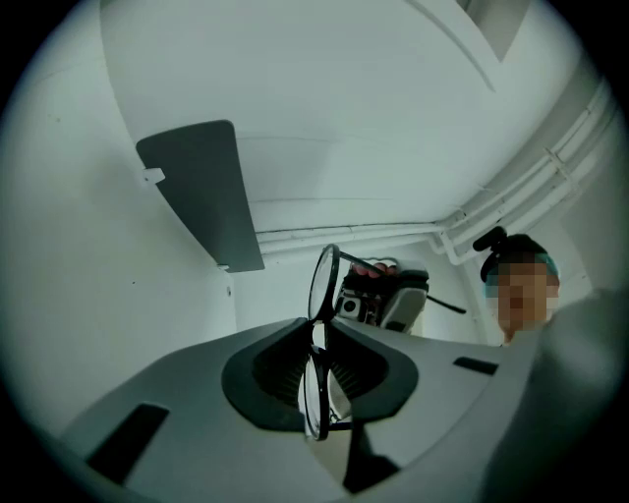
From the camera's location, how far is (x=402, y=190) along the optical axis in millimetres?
724

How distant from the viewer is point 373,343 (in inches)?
2.53

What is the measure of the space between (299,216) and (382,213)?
0.564 metres

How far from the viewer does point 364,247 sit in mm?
1199

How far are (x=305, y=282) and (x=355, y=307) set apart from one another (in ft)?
2.871

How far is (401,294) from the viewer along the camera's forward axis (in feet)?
0.360

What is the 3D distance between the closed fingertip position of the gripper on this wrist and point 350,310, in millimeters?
104

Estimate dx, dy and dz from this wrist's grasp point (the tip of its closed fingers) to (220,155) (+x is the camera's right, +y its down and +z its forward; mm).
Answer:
(-217, -261, 155)

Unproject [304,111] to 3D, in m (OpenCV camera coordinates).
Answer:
(-0.028, -0.369, 0.312)

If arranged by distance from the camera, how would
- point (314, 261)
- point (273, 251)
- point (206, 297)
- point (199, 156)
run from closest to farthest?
1. point (199, 156)
2. point (206, 297)
3. point (273, 251)
4. point (314, 261)

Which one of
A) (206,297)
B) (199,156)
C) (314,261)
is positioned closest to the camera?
(199,156)

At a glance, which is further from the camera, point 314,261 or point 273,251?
point 314,261

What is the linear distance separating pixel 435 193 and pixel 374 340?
1168 mm

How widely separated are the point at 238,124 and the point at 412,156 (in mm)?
666

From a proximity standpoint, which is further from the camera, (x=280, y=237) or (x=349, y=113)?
(x=280, y=237)

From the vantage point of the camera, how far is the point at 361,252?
1236mm

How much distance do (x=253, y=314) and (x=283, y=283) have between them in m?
0.299

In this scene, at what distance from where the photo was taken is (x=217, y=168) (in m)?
0.289

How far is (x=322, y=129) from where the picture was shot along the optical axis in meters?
0.370

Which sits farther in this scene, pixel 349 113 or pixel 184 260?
pixel 184 260

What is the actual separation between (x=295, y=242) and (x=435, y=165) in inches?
33.91

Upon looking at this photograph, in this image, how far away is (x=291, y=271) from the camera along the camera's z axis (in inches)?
41.20

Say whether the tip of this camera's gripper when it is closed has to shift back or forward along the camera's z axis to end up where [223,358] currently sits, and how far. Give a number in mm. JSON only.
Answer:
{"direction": "back", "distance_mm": 60}

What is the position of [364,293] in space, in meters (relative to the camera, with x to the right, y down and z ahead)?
(0.066, 0.060, 0.188)

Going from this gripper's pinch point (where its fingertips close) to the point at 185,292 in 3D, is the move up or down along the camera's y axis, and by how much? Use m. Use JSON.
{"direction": "down", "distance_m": 0.091}

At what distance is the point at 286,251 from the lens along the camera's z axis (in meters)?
0.953

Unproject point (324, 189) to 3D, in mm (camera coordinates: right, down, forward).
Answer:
(43, -258, 613)
